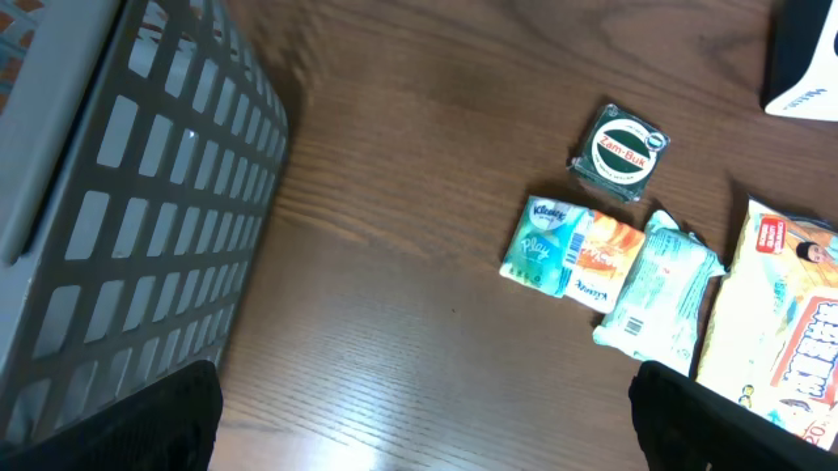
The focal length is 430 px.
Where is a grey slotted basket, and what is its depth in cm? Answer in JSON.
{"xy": [138, 190], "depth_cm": 18.0}
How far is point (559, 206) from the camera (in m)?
0.348
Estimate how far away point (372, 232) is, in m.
0.385
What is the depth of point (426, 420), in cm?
37.7
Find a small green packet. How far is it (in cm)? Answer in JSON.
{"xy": [623, 148], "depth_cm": 36.0}
